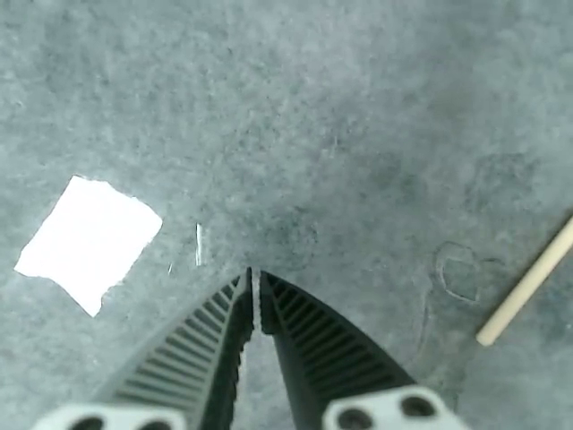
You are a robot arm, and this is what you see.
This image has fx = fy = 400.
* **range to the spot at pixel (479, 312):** 15.9 cm
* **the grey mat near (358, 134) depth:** 14.0 cm
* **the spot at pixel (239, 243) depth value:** 14.4 cm
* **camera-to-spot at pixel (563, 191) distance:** 15.2 cm
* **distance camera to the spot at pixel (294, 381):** 8.8 cm
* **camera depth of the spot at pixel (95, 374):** 14.9 cm
